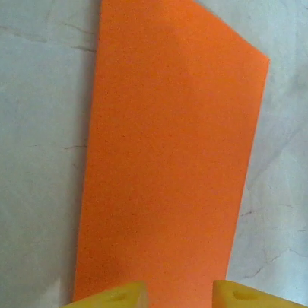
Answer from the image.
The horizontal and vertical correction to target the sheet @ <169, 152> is 0.3 cm left and 3.3 cm up.
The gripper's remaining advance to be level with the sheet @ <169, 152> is 4.1 cm.
